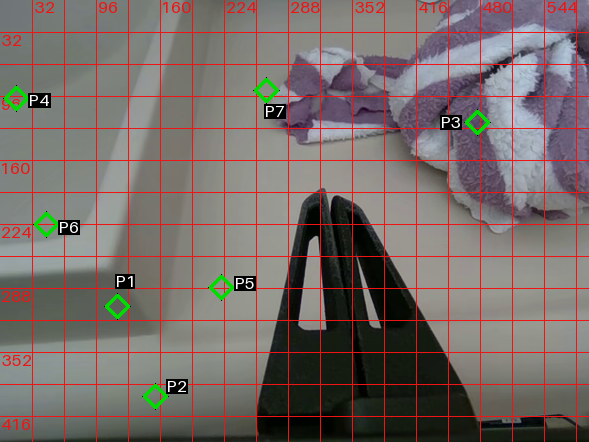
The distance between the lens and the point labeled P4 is 39.1 centimeters.
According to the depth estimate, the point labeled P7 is 32.2 centimeters from the camera.
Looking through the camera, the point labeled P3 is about 20.0 centimeters away.
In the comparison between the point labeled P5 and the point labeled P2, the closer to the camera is the point labeled P2.
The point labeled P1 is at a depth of 17.4 centimeters.
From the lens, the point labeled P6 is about 27.4 centimeters away.
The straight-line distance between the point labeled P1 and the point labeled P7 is 21.3 centimeters.
